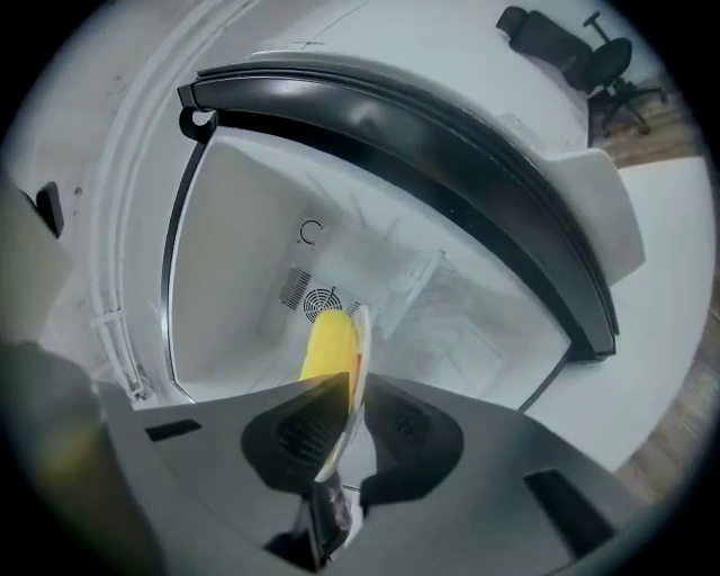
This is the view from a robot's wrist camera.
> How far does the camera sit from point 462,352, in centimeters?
24.8 centimeters
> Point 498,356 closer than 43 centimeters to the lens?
yes
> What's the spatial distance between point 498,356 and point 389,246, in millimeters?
234 millimeters
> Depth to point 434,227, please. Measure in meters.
0.101 meters
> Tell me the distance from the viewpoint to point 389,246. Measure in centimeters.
28.5 centimeters
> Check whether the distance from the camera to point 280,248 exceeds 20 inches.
no
